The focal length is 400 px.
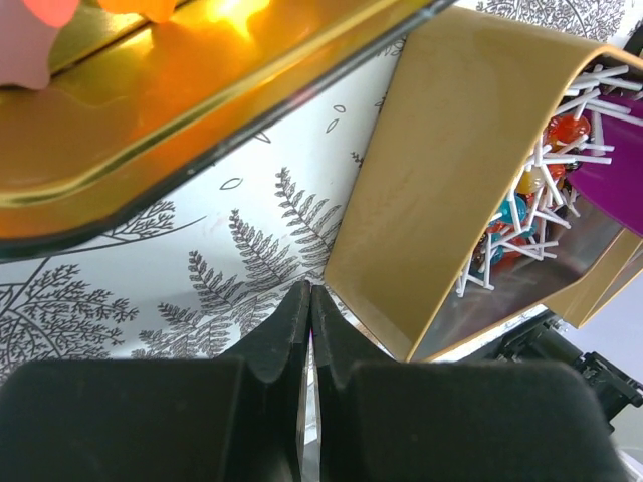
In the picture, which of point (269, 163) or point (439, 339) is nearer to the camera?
point (269, 163)

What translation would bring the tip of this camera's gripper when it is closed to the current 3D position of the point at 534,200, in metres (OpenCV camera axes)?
(0.110, -0.040, 0.042)

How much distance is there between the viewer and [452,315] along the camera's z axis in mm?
185

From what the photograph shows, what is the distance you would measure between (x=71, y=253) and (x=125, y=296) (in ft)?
0.072

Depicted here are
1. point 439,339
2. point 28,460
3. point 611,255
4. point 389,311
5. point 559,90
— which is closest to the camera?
point 28,460

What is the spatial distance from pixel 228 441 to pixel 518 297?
218 mm

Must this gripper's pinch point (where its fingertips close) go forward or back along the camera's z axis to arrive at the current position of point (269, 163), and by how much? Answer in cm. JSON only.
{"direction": "back", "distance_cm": 3.2}

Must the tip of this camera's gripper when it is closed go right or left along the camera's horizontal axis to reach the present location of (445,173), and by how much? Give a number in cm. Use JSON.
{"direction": "right", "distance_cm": 3.9}

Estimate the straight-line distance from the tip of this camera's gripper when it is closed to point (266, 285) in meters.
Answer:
0.017

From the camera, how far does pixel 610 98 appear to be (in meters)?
0.169

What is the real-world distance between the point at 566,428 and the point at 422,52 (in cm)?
11.0

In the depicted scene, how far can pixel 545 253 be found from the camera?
9.46 inches

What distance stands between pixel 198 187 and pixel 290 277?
2.38 inches

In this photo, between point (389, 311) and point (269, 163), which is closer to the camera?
point (269, 163)

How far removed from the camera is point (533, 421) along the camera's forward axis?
1.19 inches

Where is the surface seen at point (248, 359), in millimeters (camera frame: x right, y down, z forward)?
(-13, 23, 78)

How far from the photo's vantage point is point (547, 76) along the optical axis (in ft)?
0.292

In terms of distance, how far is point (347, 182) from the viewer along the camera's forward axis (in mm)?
143

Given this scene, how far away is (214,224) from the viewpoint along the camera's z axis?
118mm

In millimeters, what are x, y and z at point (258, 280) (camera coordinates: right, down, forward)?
(-20, 13, 146)

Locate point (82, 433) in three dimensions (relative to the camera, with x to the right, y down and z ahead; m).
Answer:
(-0.018, 0.014, 0.030)

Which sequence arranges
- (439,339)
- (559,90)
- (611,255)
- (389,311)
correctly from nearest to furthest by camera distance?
1. (559,90)
2. (389,311)
3. (439,339)
4. (611,255)

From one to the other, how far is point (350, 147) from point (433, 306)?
0.059m

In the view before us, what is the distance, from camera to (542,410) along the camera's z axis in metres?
0.031

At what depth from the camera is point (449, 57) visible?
10.7 cm

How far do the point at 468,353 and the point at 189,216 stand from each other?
1.260ft

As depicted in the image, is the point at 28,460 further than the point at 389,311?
No
